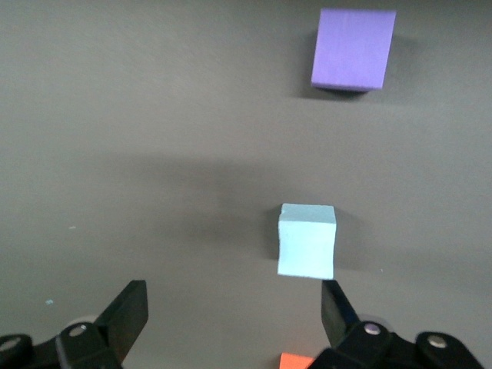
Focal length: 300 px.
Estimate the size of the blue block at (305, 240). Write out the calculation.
Physical size ≈ 8.2 cm
Edges: (304, 277), (308, 204)
Apparent size = √((308 - 304)² + (277 - 204)²) = 73 px
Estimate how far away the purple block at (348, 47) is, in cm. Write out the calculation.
Physical size ≈ 6.3 cm
Edges: (316, 43), (388, 54)
Apparent size = √((388 - 316)² + (54 - 43)²) = 73 px
Depth = focal length × physical size / apparent size = 300 × 6.3 / 73 = 25.9 cm
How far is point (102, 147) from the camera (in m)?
0.394
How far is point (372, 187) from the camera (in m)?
0.338
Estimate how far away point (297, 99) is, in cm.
33.1
